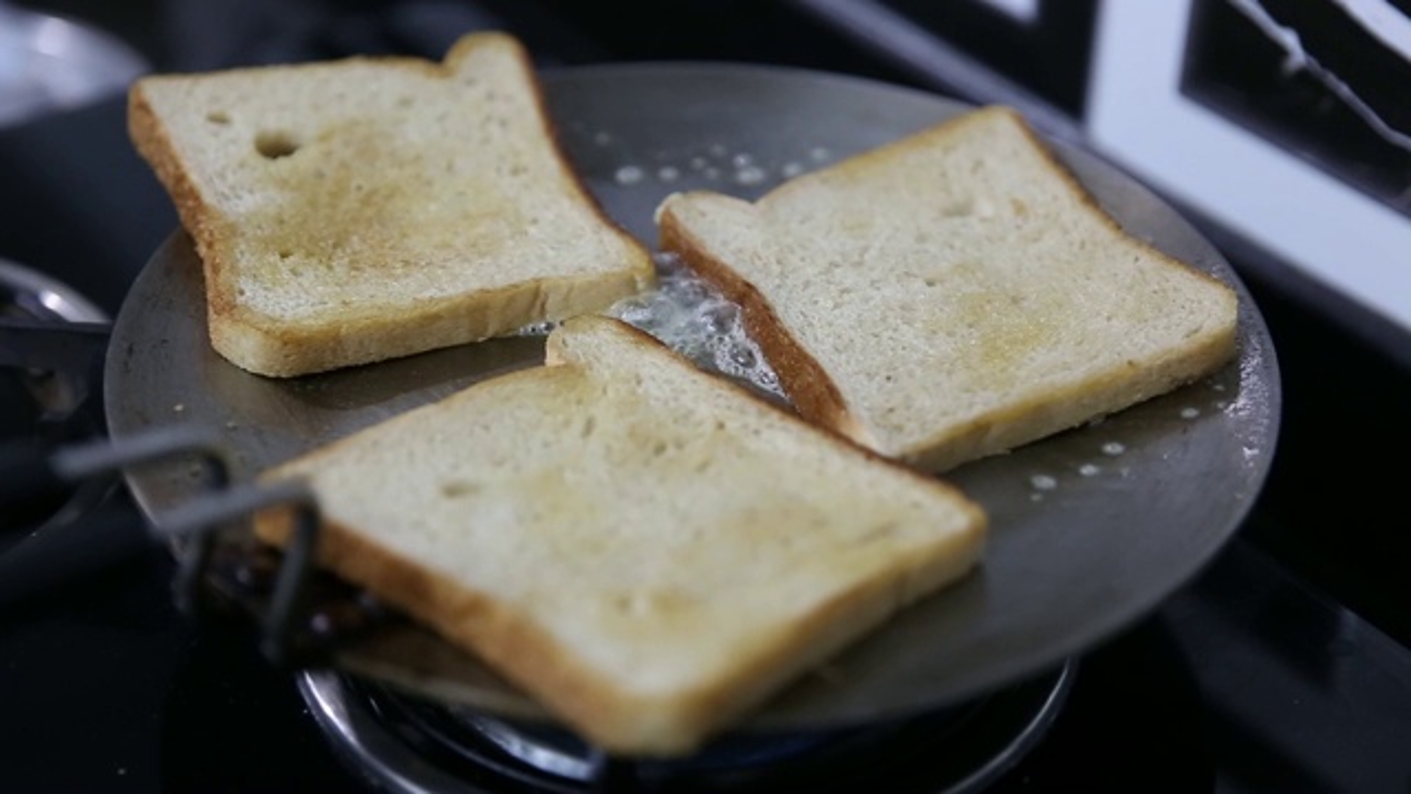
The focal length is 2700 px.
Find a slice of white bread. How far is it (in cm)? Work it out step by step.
Location: (633, 534)
Edge pixels: (270, 475), (971, 567)
Size in pixels = √((971 − 270)² + (567 − 475)²) = 707 px
Actual size ≈ 15.1 cm
Depth = focal length × actual size ÷ size in pixels = 2700 × 15.1 ÷ 707 = 57.7 cm
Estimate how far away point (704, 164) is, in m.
0.746
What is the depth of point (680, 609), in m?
0.552
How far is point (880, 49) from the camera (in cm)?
82.8
